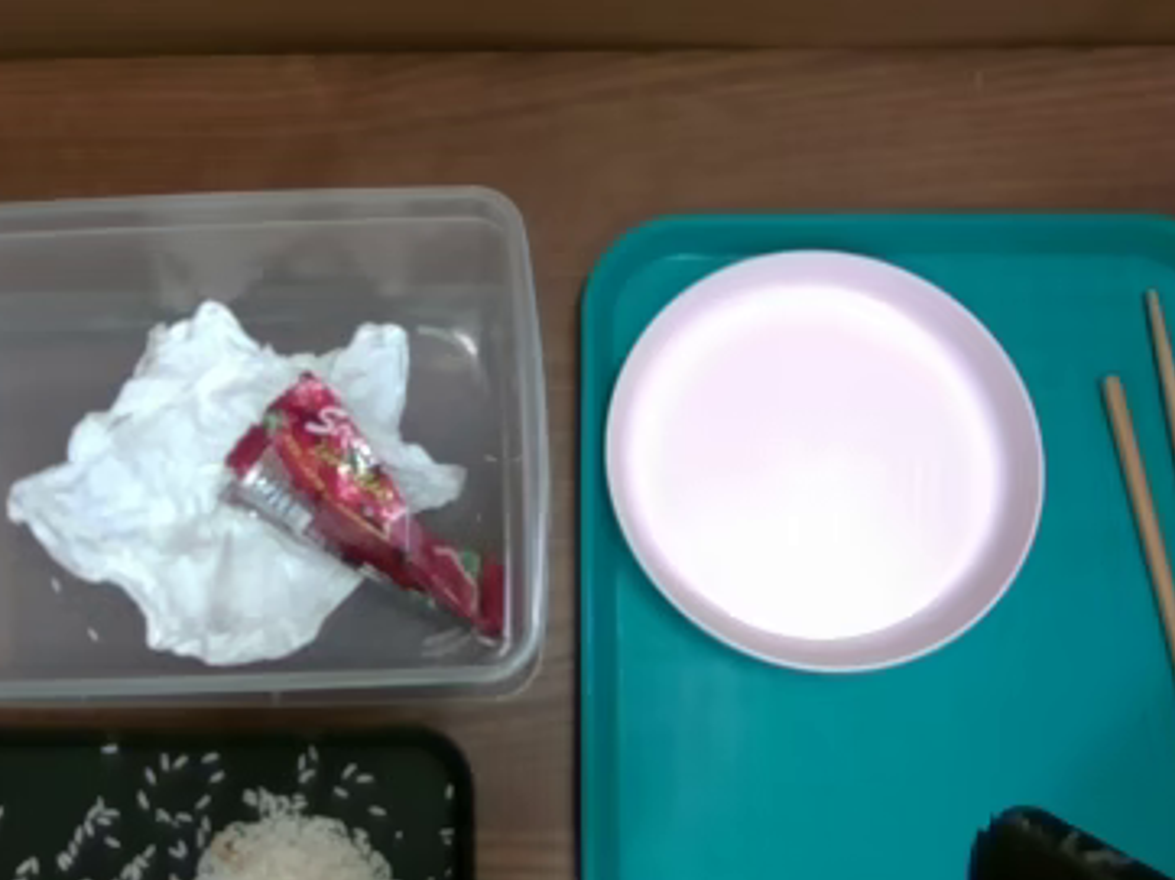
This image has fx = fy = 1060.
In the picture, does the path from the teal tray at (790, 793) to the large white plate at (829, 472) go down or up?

Up

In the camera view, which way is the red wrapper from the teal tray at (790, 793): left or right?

Left

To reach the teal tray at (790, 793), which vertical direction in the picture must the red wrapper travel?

Down

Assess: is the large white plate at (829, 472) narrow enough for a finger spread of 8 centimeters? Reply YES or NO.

NO

